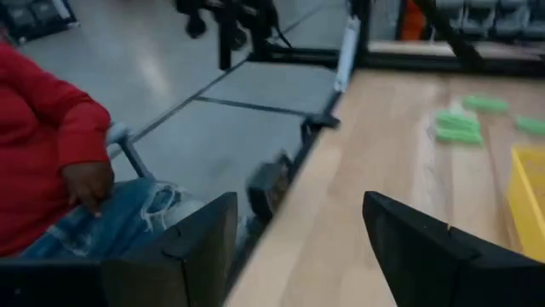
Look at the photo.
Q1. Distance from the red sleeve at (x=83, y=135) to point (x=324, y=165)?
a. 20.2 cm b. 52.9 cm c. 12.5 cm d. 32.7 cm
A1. b. 52.9 cm

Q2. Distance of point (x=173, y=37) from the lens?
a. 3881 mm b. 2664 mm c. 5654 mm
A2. a. 3881 mm

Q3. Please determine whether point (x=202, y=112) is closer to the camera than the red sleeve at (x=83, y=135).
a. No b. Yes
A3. a. No

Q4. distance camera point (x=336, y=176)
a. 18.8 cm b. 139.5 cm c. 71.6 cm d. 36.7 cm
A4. d. 36.7 cm

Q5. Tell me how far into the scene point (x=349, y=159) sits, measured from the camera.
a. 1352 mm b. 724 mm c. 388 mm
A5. c. 388 mm

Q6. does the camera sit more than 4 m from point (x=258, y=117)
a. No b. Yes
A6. a. No

